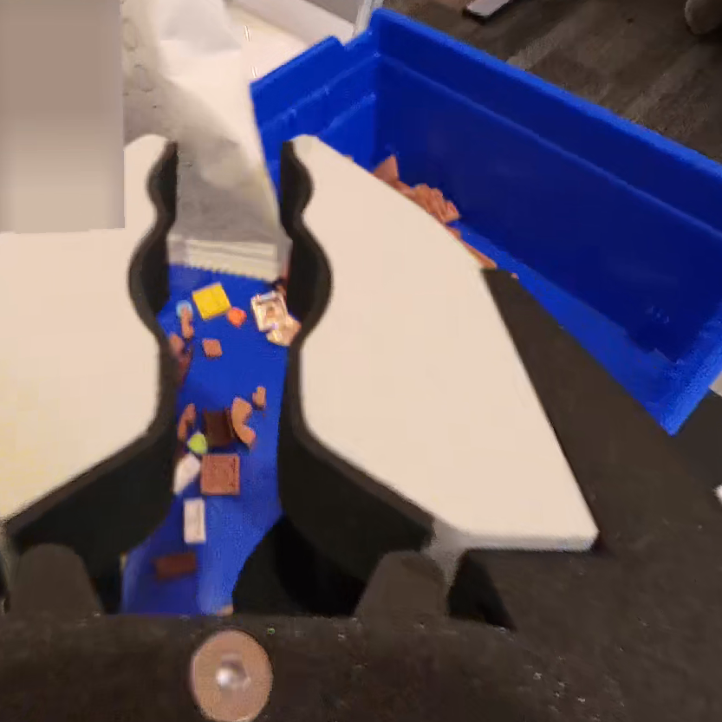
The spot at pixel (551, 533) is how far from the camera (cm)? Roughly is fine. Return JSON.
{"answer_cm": 7}
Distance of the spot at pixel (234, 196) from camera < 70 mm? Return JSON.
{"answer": false}
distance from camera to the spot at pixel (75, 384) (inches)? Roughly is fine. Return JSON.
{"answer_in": 3}
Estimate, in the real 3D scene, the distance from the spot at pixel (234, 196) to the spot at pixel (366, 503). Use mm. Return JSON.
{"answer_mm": 76}
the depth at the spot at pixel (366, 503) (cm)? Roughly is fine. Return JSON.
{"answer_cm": 7}
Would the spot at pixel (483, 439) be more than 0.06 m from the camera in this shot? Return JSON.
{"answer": true}
